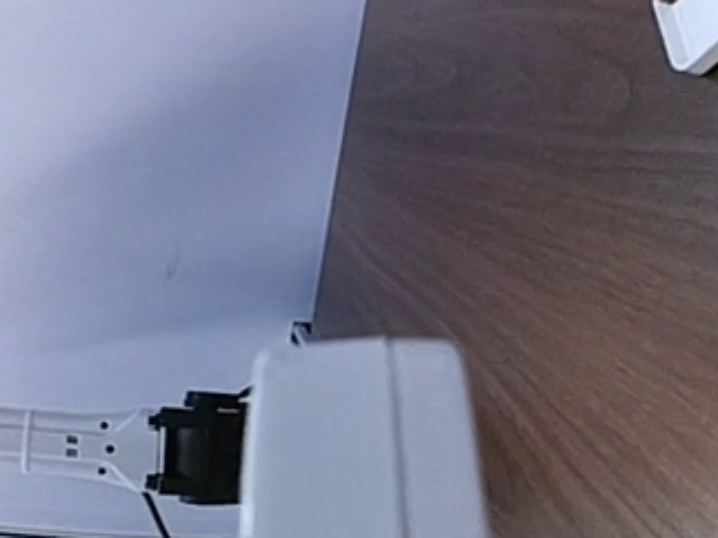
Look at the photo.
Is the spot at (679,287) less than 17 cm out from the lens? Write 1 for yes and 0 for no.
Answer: 0
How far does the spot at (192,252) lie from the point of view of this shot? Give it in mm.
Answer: ~752 mm
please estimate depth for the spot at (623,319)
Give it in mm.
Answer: ~279 mm
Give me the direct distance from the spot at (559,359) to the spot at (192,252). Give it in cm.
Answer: ~51 cm
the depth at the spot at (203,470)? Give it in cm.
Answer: ~54 cm
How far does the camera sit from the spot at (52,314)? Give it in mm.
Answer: ~734 mm
